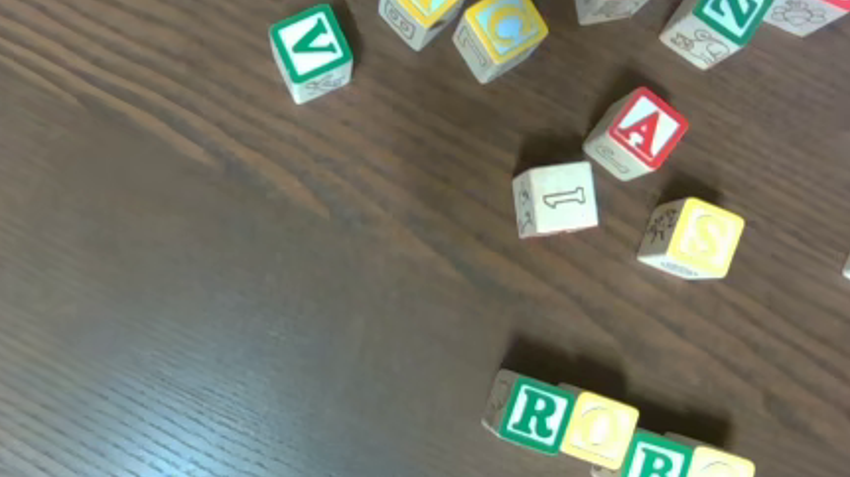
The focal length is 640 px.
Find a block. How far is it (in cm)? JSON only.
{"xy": [501, 28], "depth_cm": 29.3}
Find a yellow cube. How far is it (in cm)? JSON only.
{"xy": [720, 472], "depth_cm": 29.4}
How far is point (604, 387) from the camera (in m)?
0.32
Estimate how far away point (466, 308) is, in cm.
32.3
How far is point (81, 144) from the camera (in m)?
0.32
